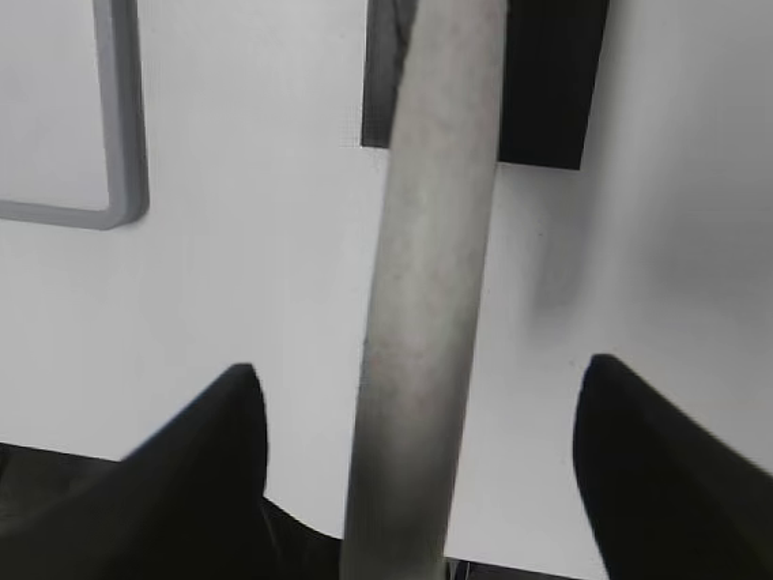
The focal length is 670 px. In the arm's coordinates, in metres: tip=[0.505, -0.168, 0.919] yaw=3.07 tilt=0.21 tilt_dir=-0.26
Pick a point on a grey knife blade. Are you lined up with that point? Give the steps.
Grey knife blade: at (426, 316)
Going straight down, the gripper lands at: (422, 416)
Error right in the picture ≈ 0.002 m
Error up in the picture ≈ 0.023 m
Picture right, in the arm's axes = (cos(yaw), sin(yaw)) = (cos(3.07), sin(3.07)) = (-0.997, 0.072)
Picture up, in the arm's axes = (-sin(yaw), cos(yaw)) = (-0.072, -0.997)
Move = error right * picture right + error up * picture up = 0.002 * (-0.997, 0.072) + 0.023 * (-0.072, -0.997) = (-0.004, -0.023) m
New position = tip + move = (0.505, -0.168) + (-0.004, -0.023) = (0.501, -0.191) m
Distance to move = sqrt((-0.004)^2 + (-0.023)^2) = 0.023 m
Lined up (within 0.02 m)? 0.023 >= 0.02, so no
